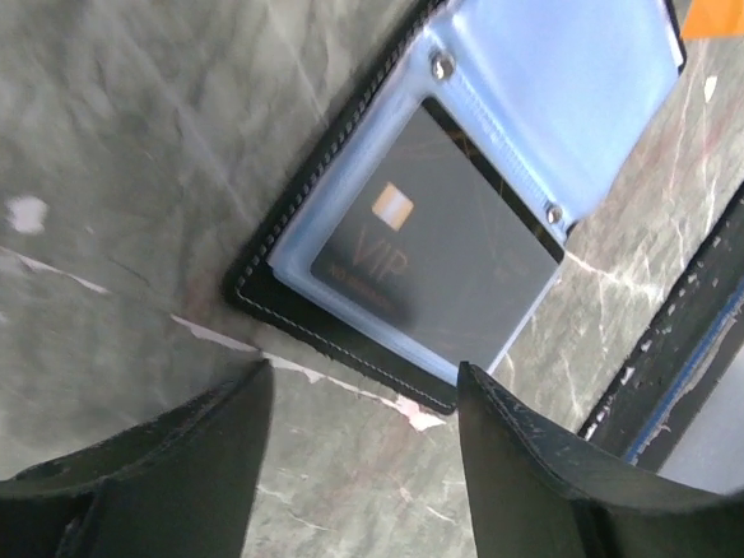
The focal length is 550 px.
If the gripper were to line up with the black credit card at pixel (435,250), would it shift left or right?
right

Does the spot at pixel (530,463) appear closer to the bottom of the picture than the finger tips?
yes

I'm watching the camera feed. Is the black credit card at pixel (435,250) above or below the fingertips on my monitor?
above

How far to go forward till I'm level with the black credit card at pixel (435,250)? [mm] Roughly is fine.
approximately 34 millimetres

